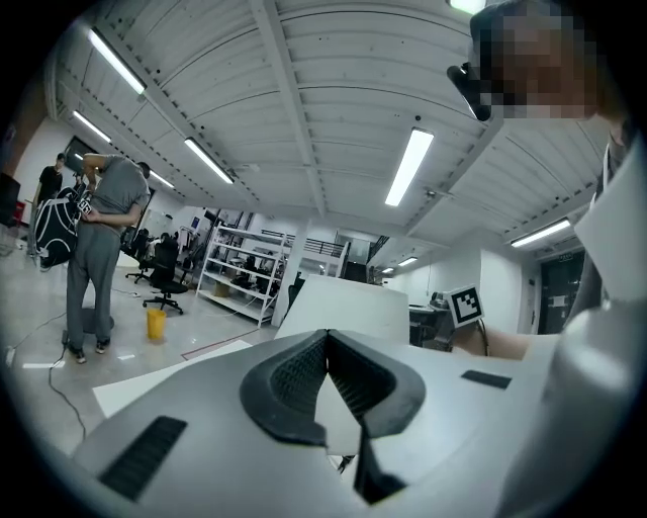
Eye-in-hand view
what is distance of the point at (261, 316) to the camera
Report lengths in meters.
2.696 m.

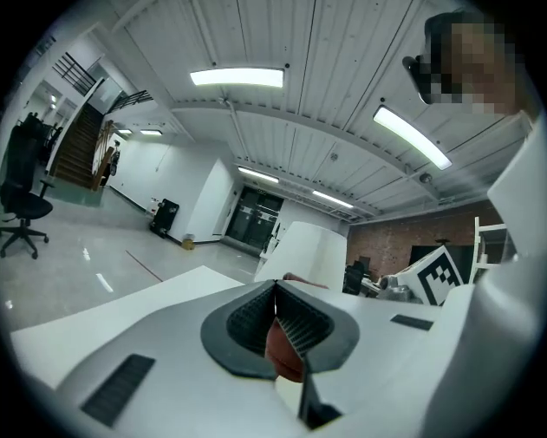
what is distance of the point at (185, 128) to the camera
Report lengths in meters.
2.501 m.

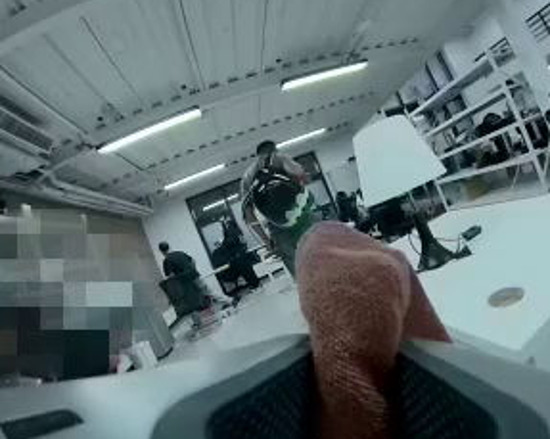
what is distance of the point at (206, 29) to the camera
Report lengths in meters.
2.394 m.

